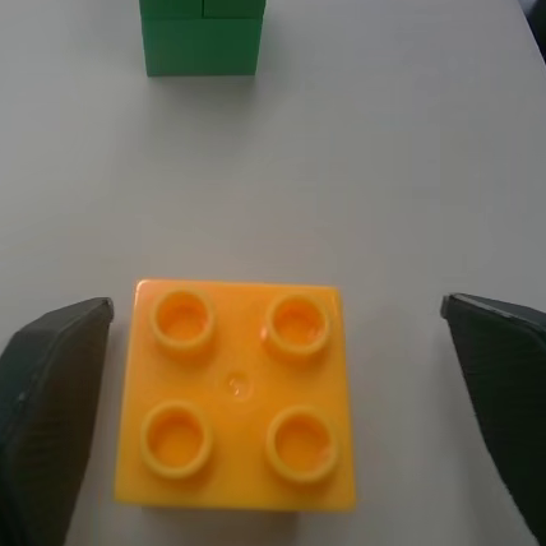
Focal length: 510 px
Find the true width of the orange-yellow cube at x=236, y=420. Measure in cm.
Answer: approximately 3 cm
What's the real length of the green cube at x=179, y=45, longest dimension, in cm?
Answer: approximately 3 cm
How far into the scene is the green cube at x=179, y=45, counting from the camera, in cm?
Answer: approximately 13 cm
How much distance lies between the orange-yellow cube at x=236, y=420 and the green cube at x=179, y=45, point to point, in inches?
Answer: approximately 4 in
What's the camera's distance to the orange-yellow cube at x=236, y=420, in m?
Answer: approximately 0.08 m
